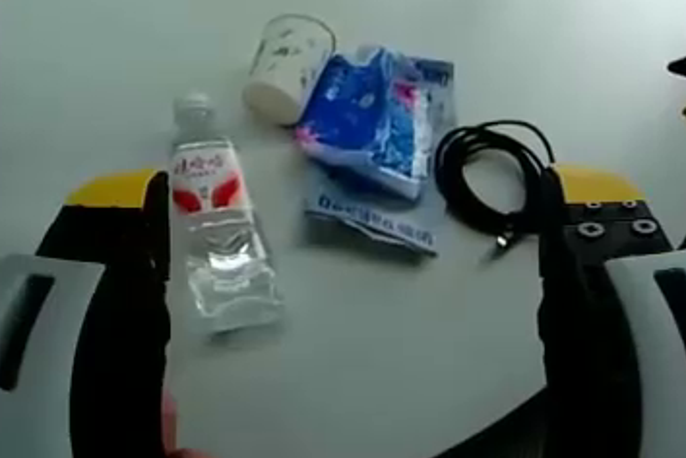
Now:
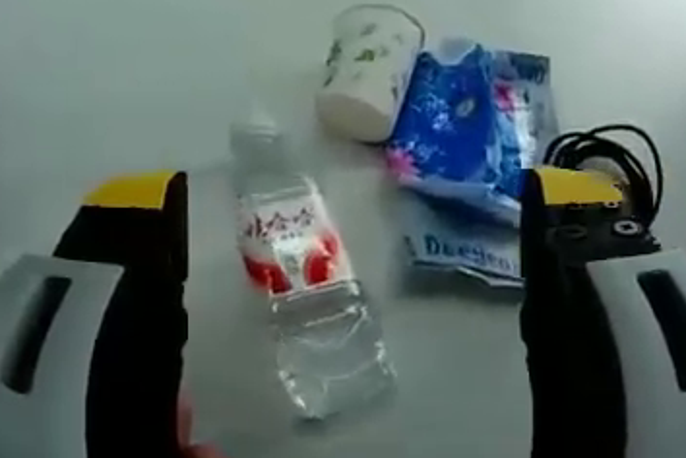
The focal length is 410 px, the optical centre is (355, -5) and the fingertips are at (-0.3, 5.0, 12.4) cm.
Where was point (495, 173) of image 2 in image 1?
[380, 149]
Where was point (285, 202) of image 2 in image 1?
[205, 150]
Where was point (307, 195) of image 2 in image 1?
[224, 147]
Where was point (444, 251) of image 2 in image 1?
[333, 207]
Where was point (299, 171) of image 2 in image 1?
[222, 135]
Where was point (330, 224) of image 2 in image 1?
[238, 170]
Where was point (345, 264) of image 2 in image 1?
[245, 200]
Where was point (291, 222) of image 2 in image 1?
[207, 163]
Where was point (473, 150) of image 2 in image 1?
[367, 132]
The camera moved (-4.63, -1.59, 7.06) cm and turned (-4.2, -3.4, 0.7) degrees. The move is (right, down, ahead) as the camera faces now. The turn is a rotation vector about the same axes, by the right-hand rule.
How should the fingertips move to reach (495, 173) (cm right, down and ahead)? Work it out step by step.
In image 1: (380, 149)
Lens distortion: too large to triangulate
Depth by eye ≈ 21.7 cm
Right of the camera ≈ 8.3 cm
Down from the camera ≈ 10.6 cm
Offset = (right, down, depth) - fingertips = (8.3, 10.6, 21.7) - (-0.3, 5.0, 12.4) = (8.6, 5.6, 9.3) cm
Between the fingers? no
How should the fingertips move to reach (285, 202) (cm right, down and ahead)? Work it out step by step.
In image 1: (205, 150)
Lens distortion: large, but it has little effect on this depth
Without the rotation = (205, 150) rotated by (4.2, 3.4, -0.7) degrees = (237, 116)
Parallax in y = 116 - 202 = -86 px
Pixels from centre = 116 - (-5) = 121 px
Depth = (focal length × move down - pixels from centre × move ahead) / parallax = (410 × (-1.59) - 121 × 7.06) / (-86) = (-651.9 - 854.26) / (-86) = -1506.16 / (-86) = 17.5 cm
Right of the camera ≈ -3.4 cm
Down from the camera ≈ 9.8 cm
Offset = (right, down, depth) - fingertips = (-3.4, 9.8, 17.5) - (-0.3, 5.0, 12.4) = (-3.1, 4.8, 5.1) cm
Between the fingers? no
